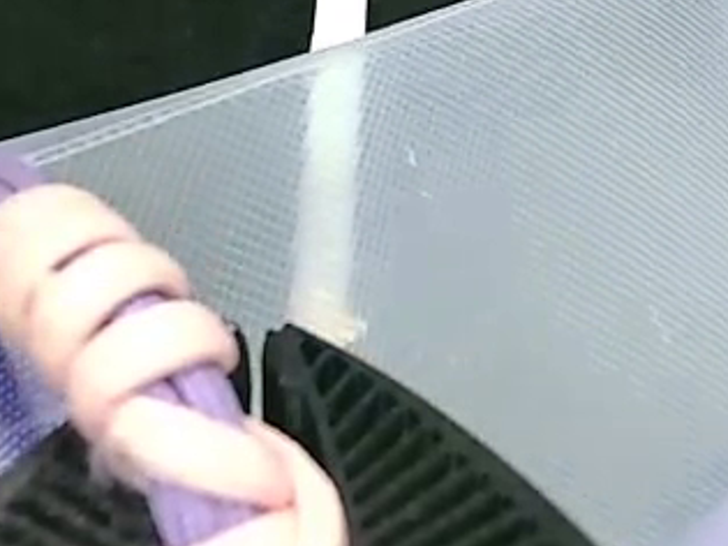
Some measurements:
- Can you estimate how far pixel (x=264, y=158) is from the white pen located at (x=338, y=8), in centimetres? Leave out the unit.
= 4.4
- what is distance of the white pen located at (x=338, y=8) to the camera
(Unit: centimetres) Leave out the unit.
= 23.2
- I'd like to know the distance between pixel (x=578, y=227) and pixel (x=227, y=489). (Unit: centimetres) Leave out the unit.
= 16.9
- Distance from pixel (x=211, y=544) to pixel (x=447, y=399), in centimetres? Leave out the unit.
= 13.9
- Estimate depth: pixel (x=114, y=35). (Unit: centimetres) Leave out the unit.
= 21.6
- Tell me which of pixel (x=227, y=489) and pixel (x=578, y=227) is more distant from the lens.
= pixel (x=578, y=227)
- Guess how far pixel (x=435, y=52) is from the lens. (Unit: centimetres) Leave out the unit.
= 23.5
